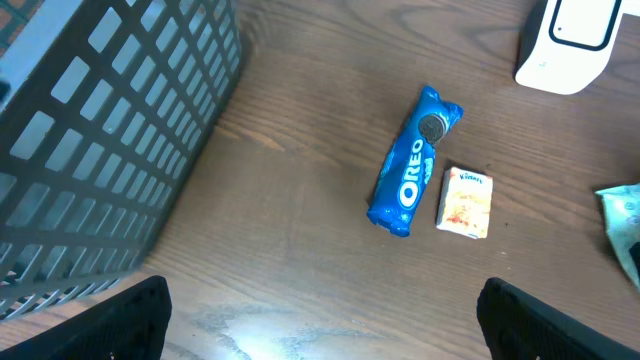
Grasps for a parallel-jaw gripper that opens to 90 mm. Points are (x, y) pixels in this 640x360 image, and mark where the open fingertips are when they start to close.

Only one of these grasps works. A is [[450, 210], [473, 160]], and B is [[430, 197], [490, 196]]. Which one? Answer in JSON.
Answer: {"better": "B", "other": "finger_hits_object"}

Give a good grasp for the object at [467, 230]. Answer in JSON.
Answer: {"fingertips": [[424, 211], [490, 227]]}

